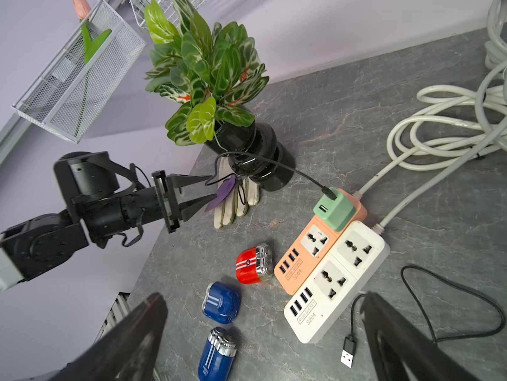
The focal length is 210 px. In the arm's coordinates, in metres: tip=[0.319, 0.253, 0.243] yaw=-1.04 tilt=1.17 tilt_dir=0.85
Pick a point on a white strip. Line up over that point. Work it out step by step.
White strip: pixel (335, 280)
Going straight down, the gripper lands at: (382, 329)
Gap right in the image ~ -0.035 m
Gap up in the image ~ 0.049 m
Image right, in the arm's axes = (cos(yaw), sin(yaw)) = (cos(-1.04), sin(-1.04)) = (0.506, -0.862)
Image up, in the arm's axes = (-sin(yaw), cos(yaw)) = (0.862, 0.506)
Move = gap right * image right + gap up * image up = -0.035 * (0.506, -0.862) + 0.049 * (0.862, 0.506) = (0.025, 0.055) m
Target = tip + move = (0.319, 0.253) + (0.025, 0.055) = (0.344, 0.308) m
Distance to move = sqrt(0.025**2 + 0.055**2) = 0.060 m
Lined up before the move (within 0.02 m)? 0.060 >= 0.02, so no
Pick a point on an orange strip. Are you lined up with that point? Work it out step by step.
Orange strip: pixel (301, 255)
Going straight down, the gripper lands at: (382, 329)
Gap right in the image ~ -0.077 m
Gap up in the image ~ 0.086 m
Image right, in the arm's axes = (cos(yaw), sin(yaw)) = (cos(-1.04), sin(-1.04)) = (0.506, -0.862)
Image up, in the arm's axes = (-sin(yaw), cos(yaw)) = (0.862, 0.506)
Move = gap right * image right + gap up * image up = -0.077 * (0.506, -0.862) + 0.086 * (0.862, 0.506) = (0.035, 0.110) m
Target = tip + move = (0.319, 0.253) + (0.035, 0.110) = (0.354, 0.363) m
Distance to move = sqrt(0.035**2 + 0.110**2) = 0.115 m
Lined up (within 0.02 m)? 0.115 >= 0.02, so no
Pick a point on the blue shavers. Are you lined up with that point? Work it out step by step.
Blue shavers: pixel (221, 302)
Going straight down, the gripper lands at: (382, 329)
Gap right in the image ~ -0.236 m
Gap up in the image ~ 0.040 m
Image right, in the arm's axes = (cos(yaw), sin(yaw)) = (cos(-1.04), sin(-1.04)) = (0.506, -0.862)
Image up, in the arm's axes = (-sin(yaw), cos(yaw)) = (0.862, 0.506)
Move = gap right * image right + gap up * image up = -0.236 * (0.506, -0.862) + 0.040 * (0.862, 0.506) = (-0.085, 0.224) m
Target = tip + move = (0.319, 0.253) + (-0.085, 0.224) = (0.234, 0.477) m
Distance to move = sqrt((-0.085)**2 + 0.224**2) = 0.240 m
Lined up (within 0.02 m)? 0.240 >= 0.02, so no
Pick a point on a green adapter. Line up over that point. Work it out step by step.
Green adapter: pixel (335, 207)
Going straight down, the gripper lands at: (382, 329)
Gap right in the image ~ -0.003 m
Gap up in the image ~ 0.117 m
Image right, in the arm's axes = (cos(yaw), sin(yaw)) = (cos(-1.04), sin(-1.04)) = (0.506, -0.862)
Image up, in the arm's axes = (-sin(yaw), cos(yaw)) = (0.862, 0.506)
Move = gap right * image right + gap up * image up = -0.003 * (0.506, -0.862) + 0.117 * (0.862, 0.506) = (0.099, 0.062) m
Target = tip + move = (0.319, 0.253) + (0.099, 0.062) = (0.418, 0.315) m
Distance to move = sqrt(0.099**2 + 0.062**2) = 0.117 m
Lined up before the move (within 0.02 m)? 0.117 >= 0.02, so no
